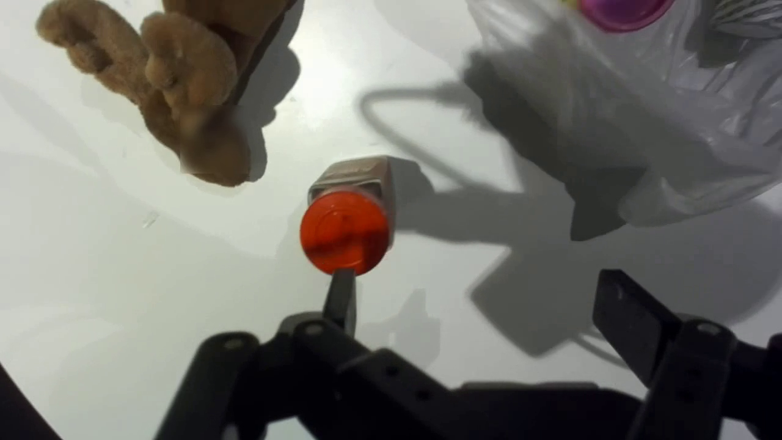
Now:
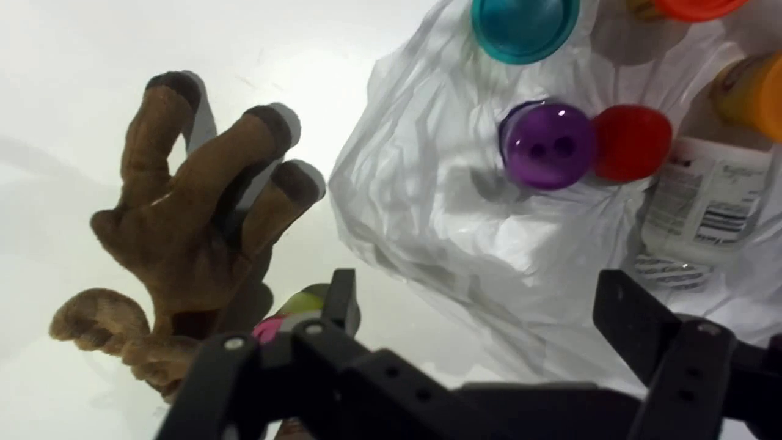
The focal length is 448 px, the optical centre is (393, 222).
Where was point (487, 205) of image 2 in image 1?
out of view
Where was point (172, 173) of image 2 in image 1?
out of view
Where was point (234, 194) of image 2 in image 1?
out of view
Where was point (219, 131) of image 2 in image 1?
out of view
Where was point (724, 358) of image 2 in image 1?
on the gripper
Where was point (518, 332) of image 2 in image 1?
[603, 46]
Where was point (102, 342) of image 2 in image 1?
[99, 68]
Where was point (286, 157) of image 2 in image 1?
out of view
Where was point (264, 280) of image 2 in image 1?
[288, 47]
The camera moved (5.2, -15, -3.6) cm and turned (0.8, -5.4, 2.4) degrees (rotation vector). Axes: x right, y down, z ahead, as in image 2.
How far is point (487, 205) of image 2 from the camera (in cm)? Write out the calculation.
Match in image 1: out of view, so can't triangulate
Estimated depth: about 29.0 cm
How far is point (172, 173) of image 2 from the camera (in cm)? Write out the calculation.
Match in image 1: out of view, so can't triangulate
Estimated depth: about 31.8 cm
